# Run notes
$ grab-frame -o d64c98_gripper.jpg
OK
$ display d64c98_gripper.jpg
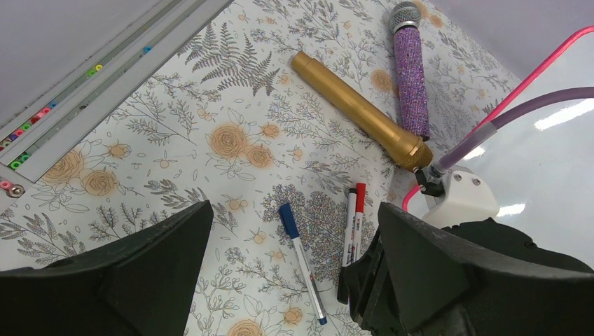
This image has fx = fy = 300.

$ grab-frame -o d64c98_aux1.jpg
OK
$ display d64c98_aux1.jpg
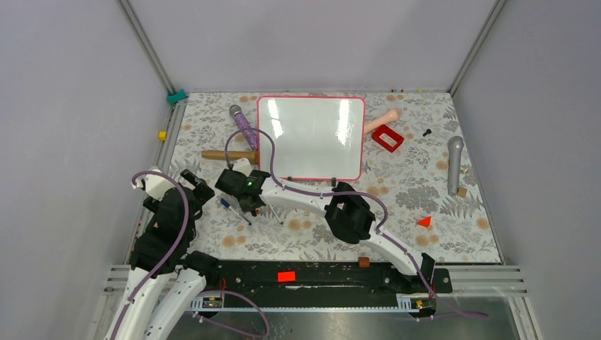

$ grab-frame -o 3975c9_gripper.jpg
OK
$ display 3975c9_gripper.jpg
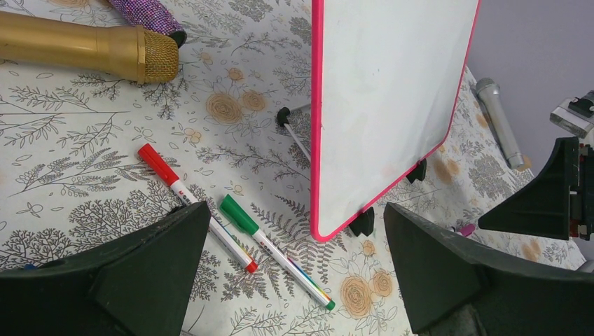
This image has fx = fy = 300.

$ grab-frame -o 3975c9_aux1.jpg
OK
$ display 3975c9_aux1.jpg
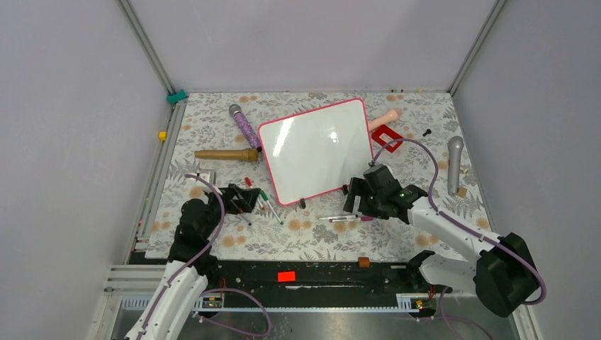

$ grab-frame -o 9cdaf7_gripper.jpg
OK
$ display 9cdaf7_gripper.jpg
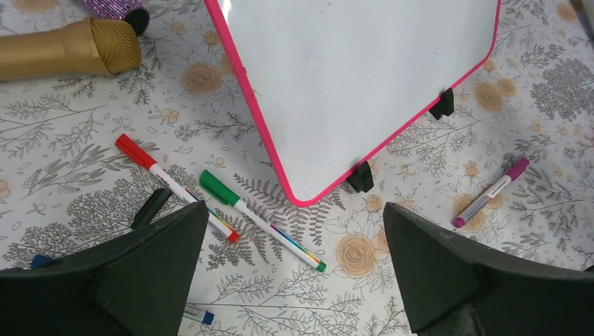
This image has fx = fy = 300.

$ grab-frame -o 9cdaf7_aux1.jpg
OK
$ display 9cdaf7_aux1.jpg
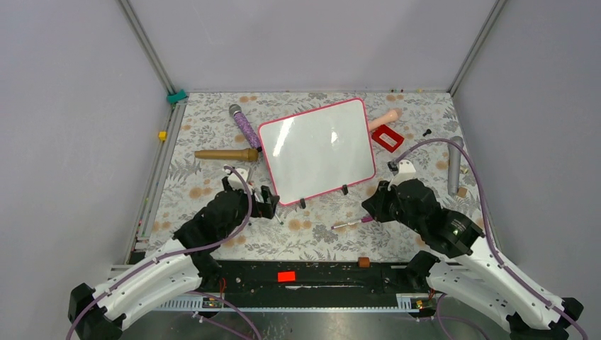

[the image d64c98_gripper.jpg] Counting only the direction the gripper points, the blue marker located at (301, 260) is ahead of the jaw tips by 6.1 centimetres.
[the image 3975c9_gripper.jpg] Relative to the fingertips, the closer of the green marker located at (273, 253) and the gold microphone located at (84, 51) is the green marker.
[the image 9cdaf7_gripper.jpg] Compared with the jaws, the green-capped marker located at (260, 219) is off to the left.
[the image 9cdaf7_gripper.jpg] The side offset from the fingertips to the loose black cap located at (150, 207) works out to 12.4 centimetres to the left.
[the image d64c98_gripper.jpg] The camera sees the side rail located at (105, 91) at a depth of 34.6 centimetres.
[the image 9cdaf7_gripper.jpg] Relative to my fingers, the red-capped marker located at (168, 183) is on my left.
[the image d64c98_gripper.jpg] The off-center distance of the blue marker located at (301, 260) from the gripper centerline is 0.6 centimetres to the right.
